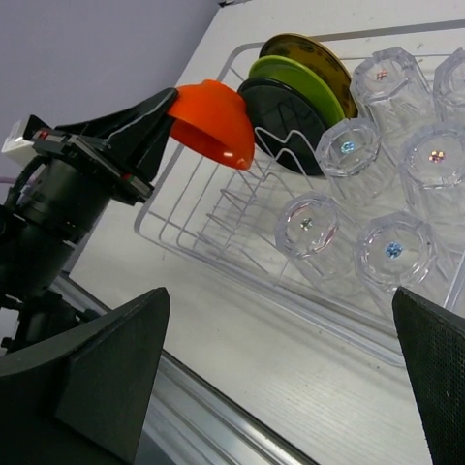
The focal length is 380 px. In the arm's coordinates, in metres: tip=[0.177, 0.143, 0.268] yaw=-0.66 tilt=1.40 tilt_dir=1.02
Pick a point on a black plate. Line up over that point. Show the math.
Black plate: pixel (277, 108)
Spot straight below the gripper: (437, 372)
Offset right in the picture ≈ -0.100 m
Offset up in the picture ≈ 0.283 m
Picture right, in the arm's axes = (cos(yaw), sin(yaw)) = (cos(-0.66), sin(-0.66)) = (0.790, -0.613)
Picture up, in the arm's axes = (-sin(yaw), cos(yaw)) = (0.613, 0.790)
Move = offset right × picture right + offset up × picture up = -0.100 × (0.790, -0.613) + 0.283 × (0.613, 0.790) = (0.094, 0.285) m
Target = tip + move = (0.177, 0.143) + (0.094, 0.285) = (0.271, 0.428) m
Distance to move = √(0.094² + 0.285²) = 0.300 m
Lined up already (within 0.02 m)? 0.300 ≥ 0.02, so no
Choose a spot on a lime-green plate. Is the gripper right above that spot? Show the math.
Lime-green plate: pixel (272, 67)
Spot straight below the gripper: (437, 372)
Offset right in the picture ≈ -0.087 m
Offset up in the picture ≈ 0.314 m
Picture right, in the arm's axes = (cos(yaw), sin(yaw)) = (cos(-0.66), sin(-0.66)) = (0.790, -0.613)
Picture up, in the arm's axes = (-sin(yaw), cos(yaw)) = (0.613, 0.790)
Move = offset right × picture right + offset up × picture up = -0.087 × (0.790, -0.613) + 0.314 × (0.613, 0.790) = (0.124, 0.301) m
Target = tip + move = (0.177, 0.143) + (0.124, 0.301) = (0.301, 0.444) m
Distance to move = √(0.124² + 0.301²) = 0.326 m
Lined up (within 0.02 m)? 0.326 ≥ 0.02, so no
